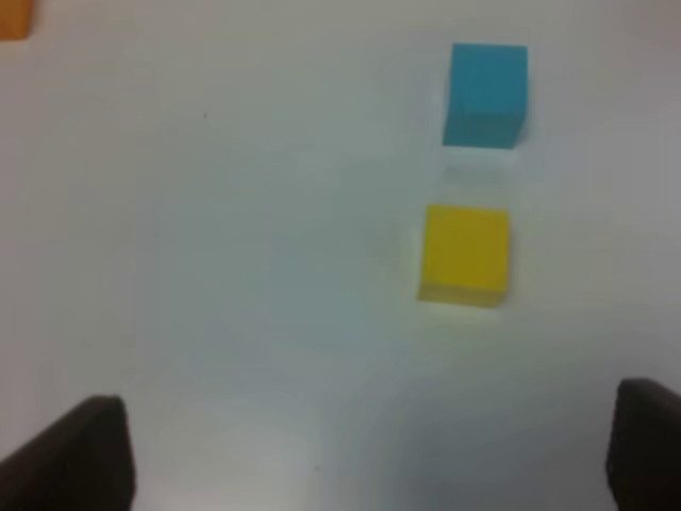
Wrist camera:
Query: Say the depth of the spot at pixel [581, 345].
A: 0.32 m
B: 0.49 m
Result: A: 0.32 m
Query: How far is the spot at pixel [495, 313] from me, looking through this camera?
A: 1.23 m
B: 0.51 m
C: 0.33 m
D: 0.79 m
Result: C: 0.33 m
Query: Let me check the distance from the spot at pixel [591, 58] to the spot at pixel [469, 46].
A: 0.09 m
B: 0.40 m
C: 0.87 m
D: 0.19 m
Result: A: 0.09 m
